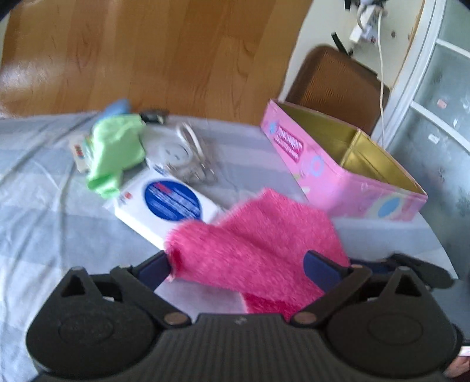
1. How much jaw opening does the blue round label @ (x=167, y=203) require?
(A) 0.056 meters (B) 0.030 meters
A
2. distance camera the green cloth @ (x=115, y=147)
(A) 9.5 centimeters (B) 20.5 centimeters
B
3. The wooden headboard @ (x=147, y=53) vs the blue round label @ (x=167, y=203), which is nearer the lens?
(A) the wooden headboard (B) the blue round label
B
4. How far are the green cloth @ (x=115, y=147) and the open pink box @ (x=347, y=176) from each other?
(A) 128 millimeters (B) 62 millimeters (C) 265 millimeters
C
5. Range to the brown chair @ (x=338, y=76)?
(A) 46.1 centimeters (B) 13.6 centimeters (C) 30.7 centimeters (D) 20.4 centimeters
A
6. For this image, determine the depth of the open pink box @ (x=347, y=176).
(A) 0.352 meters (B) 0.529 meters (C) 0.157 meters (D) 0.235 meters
D
